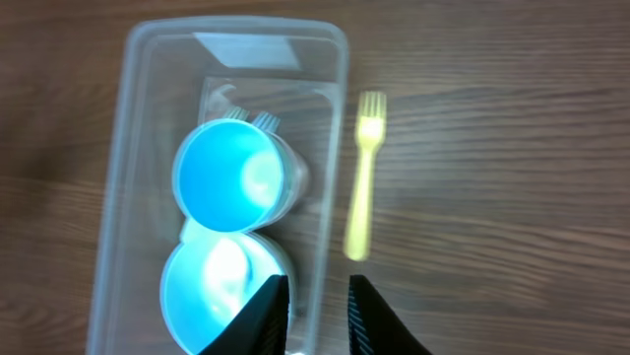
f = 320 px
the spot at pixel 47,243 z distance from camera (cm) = 40.1
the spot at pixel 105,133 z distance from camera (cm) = 38.6
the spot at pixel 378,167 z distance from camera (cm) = 30.9
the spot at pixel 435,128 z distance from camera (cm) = 29.8
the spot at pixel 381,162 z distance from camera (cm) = 30.9
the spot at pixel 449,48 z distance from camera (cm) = 29.8
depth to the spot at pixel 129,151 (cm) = 26.8
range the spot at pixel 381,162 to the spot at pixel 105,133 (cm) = 33.0
